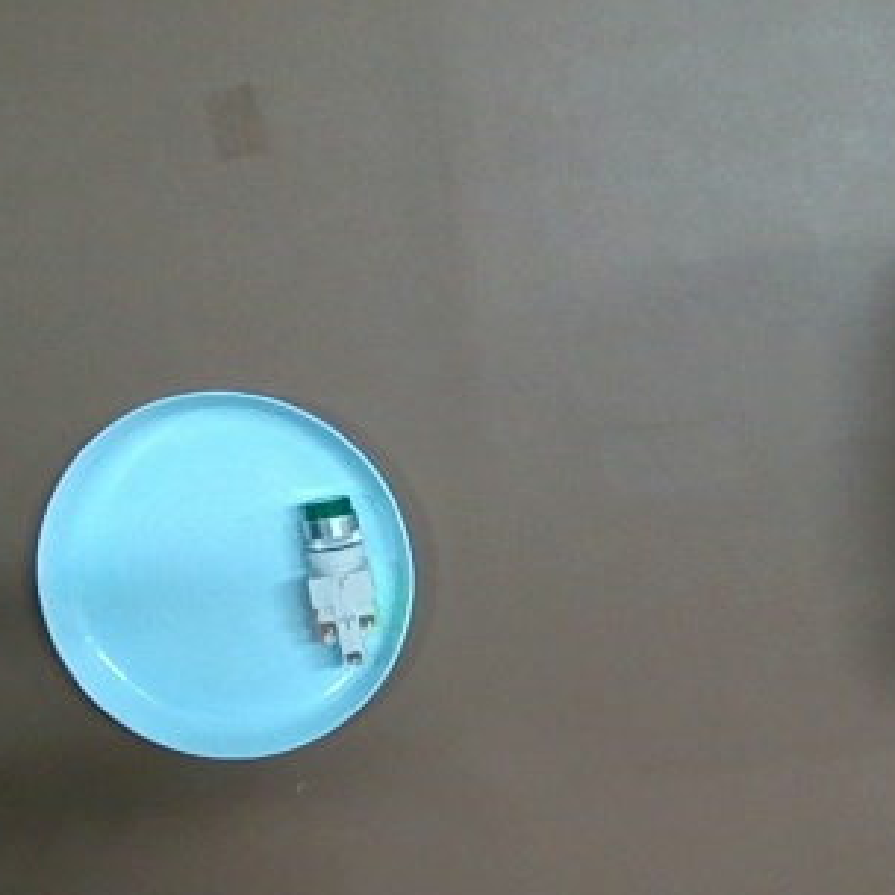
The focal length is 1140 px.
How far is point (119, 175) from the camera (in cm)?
53.1
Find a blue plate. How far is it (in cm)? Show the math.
Pixel: (169, 554)
Opposite edges: (39, 575), (413, 575)
Span in pixels = 413 - 39 = 374 px
Actual span ≈ 18.5 cm
Depth = focal length × actual span / span in pixels = 1140 × 18.5 / 374 = 56.4 cm
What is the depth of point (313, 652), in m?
0.581
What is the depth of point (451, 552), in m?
0.574
